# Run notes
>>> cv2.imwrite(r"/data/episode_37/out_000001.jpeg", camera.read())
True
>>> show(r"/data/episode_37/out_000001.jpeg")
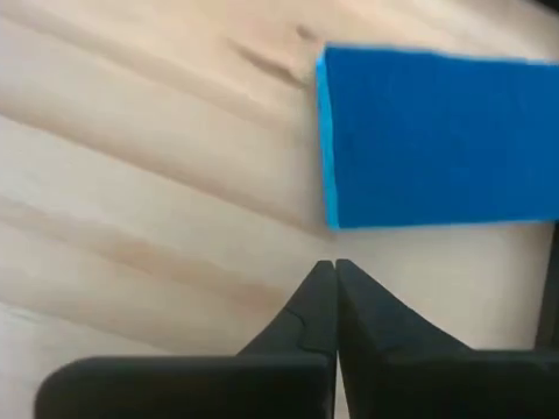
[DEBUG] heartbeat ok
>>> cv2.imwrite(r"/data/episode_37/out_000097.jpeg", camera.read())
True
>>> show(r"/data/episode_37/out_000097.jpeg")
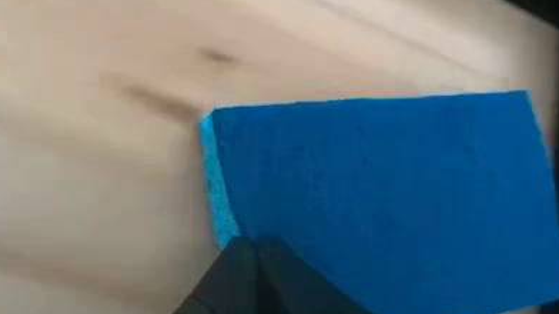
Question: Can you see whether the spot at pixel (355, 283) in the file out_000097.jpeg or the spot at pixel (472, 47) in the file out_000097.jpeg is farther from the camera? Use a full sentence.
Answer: Between the spot at pixel (355, 283) in the file out_000097.jpeg and the spot at pixel (472, 47) in the file out_000097.jpeg, the object deeper in the scene is the spot at pixel (472, 47) in the file out_000097.jpeg.

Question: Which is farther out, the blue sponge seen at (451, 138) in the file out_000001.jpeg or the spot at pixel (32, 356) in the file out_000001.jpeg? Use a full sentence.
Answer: Of the blue sponge seen at (451, 138) in the file out_000001.jpeg and the spot at pixel (32, 356) in the file out_000001.jpeg, the one with the larger depth is the blue sponge seen at (451, 138) in the file out_000001.jpeg.

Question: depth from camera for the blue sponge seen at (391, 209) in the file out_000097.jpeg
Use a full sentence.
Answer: Measured from the camera, the blue sponge seen at (391, 209) in the file out_000097.jpeg is 12.7 centimetres away.

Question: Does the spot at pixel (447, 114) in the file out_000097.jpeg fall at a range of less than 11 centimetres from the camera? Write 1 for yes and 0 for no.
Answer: 0

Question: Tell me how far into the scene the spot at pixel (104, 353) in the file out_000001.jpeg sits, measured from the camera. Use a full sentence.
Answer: By my estimate, the spot at pixel (104, 353) in the file out_000001.jpeg is 11.4 centimetres from the camera.

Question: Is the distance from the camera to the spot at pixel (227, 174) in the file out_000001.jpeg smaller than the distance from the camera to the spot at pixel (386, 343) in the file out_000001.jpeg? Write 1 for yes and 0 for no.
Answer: 0

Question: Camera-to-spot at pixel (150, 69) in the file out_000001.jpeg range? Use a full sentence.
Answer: In camera coordinates, the spot at pixel (150, 69) in the file out_000001.jpeg has a depth of 12.9 centimetres.

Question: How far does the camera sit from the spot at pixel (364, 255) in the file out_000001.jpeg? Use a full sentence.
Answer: From where the picture was taken, the spot at pixel (364, 255) in the file out_000001.jpeg is about 13.5 centimetres away.

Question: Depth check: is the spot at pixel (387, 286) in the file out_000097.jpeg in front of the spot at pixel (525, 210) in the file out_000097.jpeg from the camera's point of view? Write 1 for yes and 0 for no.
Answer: 1

